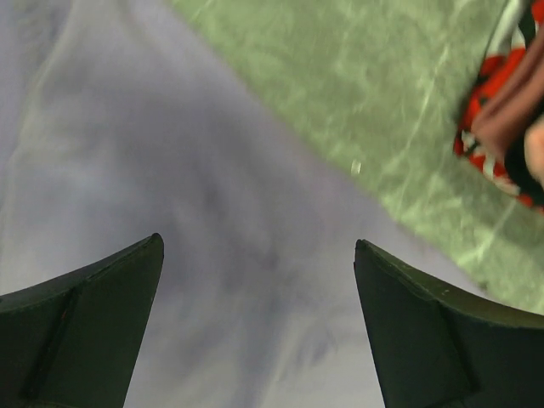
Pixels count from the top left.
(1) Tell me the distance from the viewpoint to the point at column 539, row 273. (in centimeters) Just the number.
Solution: 30.1
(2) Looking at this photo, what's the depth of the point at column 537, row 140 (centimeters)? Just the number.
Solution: 15.6
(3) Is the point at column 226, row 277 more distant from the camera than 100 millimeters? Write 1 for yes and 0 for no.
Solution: 1
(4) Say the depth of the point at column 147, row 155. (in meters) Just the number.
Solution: 0.165
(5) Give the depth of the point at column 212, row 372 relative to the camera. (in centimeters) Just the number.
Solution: 21.8
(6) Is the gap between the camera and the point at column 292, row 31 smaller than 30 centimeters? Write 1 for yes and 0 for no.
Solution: 1
